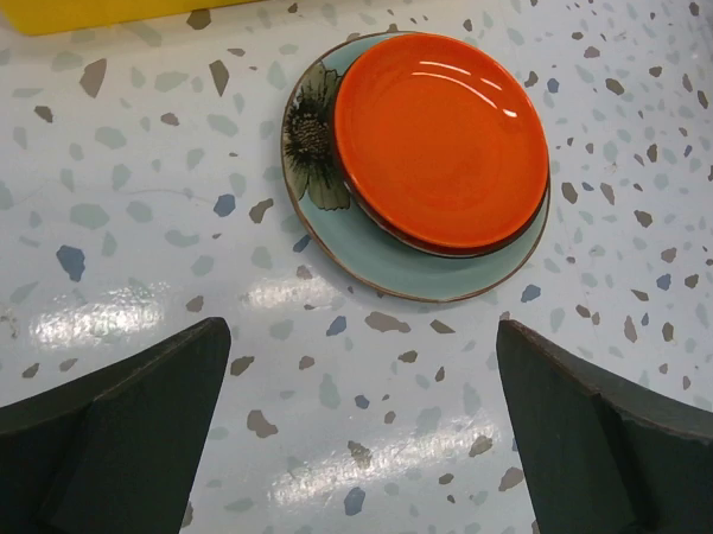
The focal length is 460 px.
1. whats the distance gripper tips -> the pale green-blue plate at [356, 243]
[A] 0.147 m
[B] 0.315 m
[A]
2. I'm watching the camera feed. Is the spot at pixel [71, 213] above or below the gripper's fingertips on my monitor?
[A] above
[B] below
[A]
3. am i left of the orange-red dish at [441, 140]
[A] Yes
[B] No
[A]
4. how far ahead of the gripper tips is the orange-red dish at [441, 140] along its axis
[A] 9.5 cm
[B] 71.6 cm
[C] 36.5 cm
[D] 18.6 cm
[D]
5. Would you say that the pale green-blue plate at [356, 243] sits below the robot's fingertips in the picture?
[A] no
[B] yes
[A]
